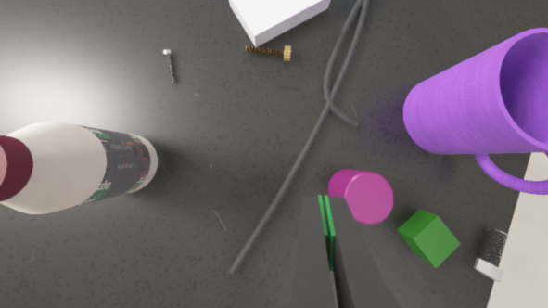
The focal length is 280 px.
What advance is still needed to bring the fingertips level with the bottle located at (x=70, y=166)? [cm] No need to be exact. Approx. 4 centimeters.
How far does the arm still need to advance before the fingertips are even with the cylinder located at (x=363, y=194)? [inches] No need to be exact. The cylinder located at (x=363, y=194) is 3 inches ahead.
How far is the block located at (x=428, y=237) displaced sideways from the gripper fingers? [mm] About 97 millimeters to the right.
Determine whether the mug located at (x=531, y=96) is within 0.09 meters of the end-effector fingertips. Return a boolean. False
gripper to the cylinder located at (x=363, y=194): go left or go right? I'm going with right.
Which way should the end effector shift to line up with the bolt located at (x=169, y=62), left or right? Left, I think.
